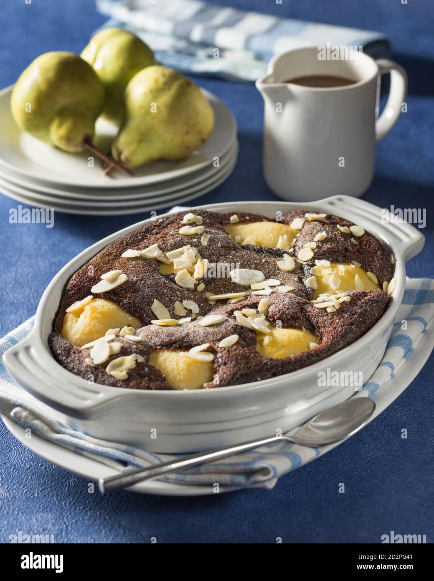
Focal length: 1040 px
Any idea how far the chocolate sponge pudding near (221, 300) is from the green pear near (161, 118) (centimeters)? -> 23.1 cm
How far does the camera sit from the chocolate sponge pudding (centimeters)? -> 59.9 cm
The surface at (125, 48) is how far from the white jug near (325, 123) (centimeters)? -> 18.7 cm
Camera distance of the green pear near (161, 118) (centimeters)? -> 78.1 cm
